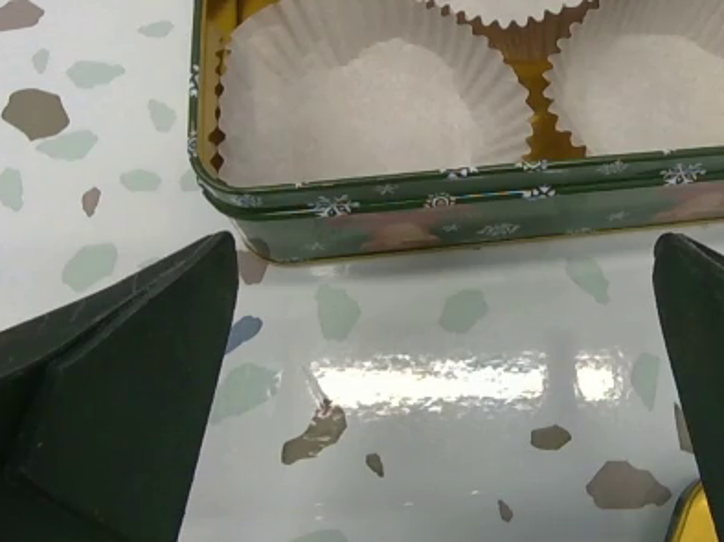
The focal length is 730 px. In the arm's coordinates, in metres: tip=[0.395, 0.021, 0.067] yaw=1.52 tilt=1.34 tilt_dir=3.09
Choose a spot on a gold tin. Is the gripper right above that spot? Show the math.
Gold tin: at (528, 201)
Going straight down, the gripper lands at: (440, 320)
Offset right in the picture ≈ 0.020 m
Offset up in the picture ≈ 0.019 m
Picture right, in the arm's axes = (cos(yaw), sin(yaw)) = (cos(1.52), sin(1.52)) = (0.051, 0.999)
Picture up, in the arm's axes = (-sin(yaw), cos(yaw)) = (-0.999, 0.051)
Move = offset right × picture right + offset up × picture up = 0.020 × (0.051, 0.999) + 0.019 × (-0.999, 0.051) = (-0.018, 0.021) m
Goal = tip + move = (0.395, 0.021) + (-0.018, 0.021) = (0.377, 0.042) m
Distance to move = √((-0.018)² + 0.021²) = 0.028 m
Lined up (within 0.02 m)? 0.028 ≥ 0.02, so no
